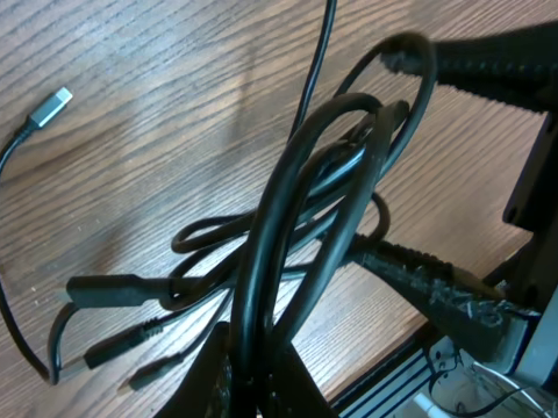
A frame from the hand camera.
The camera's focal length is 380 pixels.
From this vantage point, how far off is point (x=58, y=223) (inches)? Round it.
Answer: About 10 inches
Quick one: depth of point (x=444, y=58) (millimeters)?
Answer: About 142 millimeters
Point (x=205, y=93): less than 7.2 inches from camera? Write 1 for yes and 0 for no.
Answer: 0
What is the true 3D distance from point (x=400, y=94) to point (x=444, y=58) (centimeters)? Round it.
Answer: About 20 centimeters
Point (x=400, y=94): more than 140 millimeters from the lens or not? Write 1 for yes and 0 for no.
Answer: 1
